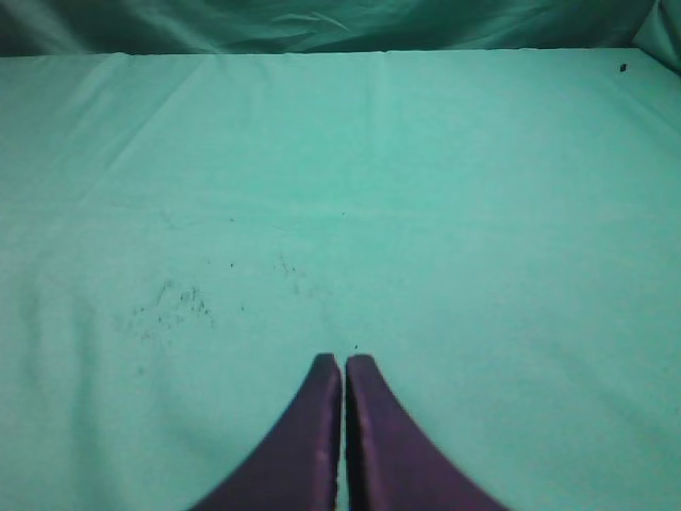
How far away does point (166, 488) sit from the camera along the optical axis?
23.3cm

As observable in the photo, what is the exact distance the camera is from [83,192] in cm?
43.6

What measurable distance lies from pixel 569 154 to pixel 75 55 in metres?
0.65

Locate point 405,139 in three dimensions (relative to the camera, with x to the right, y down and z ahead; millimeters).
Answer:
(56, -87, 467)

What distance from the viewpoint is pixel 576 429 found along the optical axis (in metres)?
0.24

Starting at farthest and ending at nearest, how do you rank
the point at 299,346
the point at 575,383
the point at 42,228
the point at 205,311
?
the point at 42,228, the point at 205,311, the point at 299,346, the point at 575,383

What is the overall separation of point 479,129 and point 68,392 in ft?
1.24

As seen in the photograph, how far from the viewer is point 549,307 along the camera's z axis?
0.30 m

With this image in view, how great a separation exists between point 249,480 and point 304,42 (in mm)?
685

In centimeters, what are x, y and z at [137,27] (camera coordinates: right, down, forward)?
(-28.0, -28.6, 71.8)

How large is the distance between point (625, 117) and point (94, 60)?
64.0 centimetres

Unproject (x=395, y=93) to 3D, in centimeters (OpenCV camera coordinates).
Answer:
(5.5, -15.0, 54.8)

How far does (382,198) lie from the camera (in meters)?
0.40

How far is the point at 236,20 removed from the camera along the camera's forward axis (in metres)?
0.69

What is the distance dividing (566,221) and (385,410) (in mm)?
313

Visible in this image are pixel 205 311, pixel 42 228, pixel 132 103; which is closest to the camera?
pixel 205 311

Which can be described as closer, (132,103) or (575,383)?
(575,383)

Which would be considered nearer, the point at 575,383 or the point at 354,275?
the point at 575,383

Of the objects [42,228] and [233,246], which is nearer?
[233,246]

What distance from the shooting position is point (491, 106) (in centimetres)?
50.8

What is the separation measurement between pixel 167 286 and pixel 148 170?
161mm

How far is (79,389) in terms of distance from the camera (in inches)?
10.97

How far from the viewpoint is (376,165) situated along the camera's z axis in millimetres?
437
